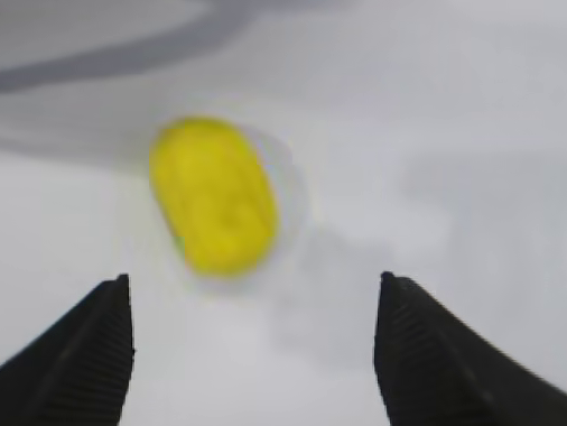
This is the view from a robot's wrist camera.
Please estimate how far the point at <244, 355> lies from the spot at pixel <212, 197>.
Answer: Approximately 8.9 cm
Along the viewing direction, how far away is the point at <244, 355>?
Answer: Approximately 25.8 cm
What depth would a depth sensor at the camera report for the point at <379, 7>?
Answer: Approximately 30.1 cm
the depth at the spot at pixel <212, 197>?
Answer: Approximately 20.8 cm
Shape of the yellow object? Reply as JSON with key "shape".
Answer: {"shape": "rounded oblong"}
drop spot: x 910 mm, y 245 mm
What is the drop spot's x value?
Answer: 910 mm
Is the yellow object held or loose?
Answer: The yellow object is loose on the pale surface.
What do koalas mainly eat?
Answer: Koalas mainly eat eucalyptus leaves.
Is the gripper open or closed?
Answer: It is open
